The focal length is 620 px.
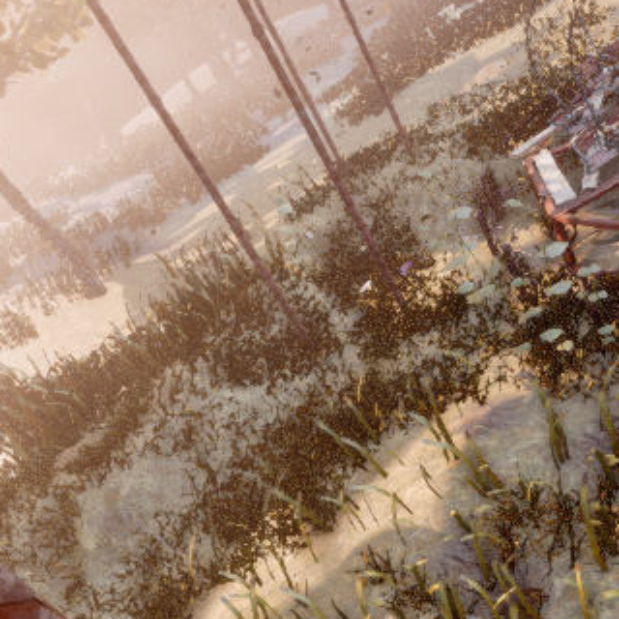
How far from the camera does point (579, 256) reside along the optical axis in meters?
11.8

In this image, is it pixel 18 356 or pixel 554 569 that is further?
pixel 18 356

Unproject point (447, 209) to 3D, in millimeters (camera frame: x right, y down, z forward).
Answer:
(3386, -2304, 15785)

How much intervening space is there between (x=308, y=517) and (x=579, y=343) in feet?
15.5

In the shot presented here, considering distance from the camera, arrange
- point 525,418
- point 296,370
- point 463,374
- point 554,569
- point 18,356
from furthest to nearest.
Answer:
point 18,356
point 296,370
point 463,374
point 525,418
point 554,569

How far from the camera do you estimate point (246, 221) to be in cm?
2381

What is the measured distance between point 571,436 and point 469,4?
36.6m

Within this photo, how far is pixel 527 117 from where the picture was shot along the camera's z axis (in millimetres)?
15921

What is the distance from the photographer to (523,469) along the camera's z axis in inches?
294

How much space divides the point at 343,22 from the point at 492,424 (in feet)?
274

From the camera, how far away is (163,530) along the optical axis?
1056cm

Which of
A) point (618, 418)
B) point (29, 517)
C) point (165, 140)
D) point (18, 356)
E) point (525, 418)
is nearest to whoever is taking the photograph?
point (618, 418)

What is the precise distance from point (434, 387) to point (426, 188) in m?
8.62

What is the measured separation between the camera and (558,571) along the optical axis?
242 inches

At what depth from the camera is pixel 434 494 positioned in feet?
26.1

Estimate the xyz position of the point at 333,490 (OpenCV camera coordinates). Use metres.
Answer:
(0.37, 2.83, 9.27)

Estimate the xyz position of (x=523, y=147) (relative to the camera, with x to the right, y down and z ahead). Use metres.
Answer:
(4.63, -3.36, 14.20)

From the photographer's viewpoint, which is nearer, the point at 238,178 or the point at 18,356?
the point at 18,356

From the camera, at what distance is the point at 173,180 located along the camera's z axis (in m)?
36.6

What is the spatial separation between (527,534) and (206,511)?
5878 millimetres

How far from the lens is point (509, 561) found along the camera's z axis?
657 centimetres

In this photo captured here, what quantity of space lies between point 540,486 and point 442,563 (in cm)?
149

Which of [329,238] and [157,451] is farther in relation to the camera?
[329,238]
